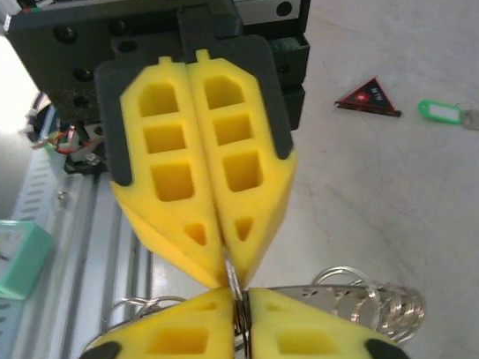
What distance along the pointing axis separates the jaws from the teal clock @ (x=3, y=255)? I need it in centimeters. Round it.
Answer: 16
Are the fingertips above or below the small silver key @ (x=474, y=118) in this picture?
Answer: below
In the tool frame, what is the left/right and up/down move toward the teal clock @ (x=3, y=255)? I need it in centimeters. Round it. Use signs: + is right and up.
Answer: (-20, -12)
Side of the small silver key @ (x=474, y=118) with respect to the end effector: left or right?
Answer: right
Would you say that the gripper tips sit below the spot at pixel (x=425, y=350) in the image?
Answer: no
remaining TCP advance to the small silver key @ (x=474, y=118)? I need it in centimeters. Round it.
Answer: 27
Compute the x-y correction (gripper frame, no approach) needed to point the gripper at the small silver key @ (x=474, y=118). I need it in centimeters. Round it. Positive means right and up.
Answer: (24, -3)
